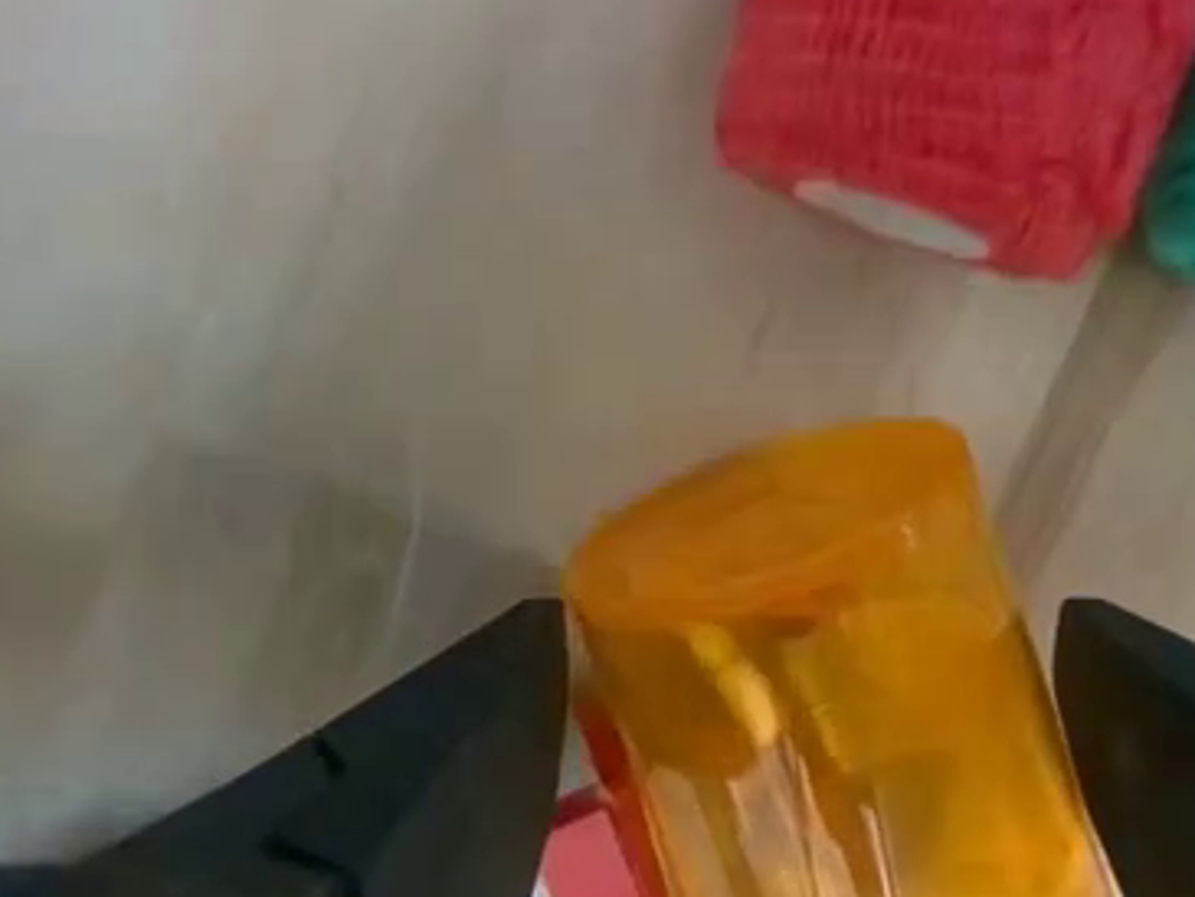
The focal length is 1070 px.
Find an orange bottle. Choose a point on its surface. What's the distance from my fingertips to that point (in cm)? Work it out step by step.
Where the fingertips would meet: pixel (844, 660), depth ≈ 10.9 cm
Orange bottle: pixel (820, 692), depth ≈ 9.3 cm
Ahead = object depth - fingertip depth = 9.3 - 10.9 = -1.6 cm
Right of the fingertips ≈ -0.4 cm
Down from the fingertips ≈ 0.0 cm
Straight-line distance = √(ahead² + right² + down²) = √((-1.6)² + (-0.4)² + 0.0²) = 1.6 cm
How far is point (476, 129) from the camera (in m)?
0.101
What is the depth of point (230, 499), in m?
0.102
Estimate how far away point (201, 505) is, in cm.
10.1
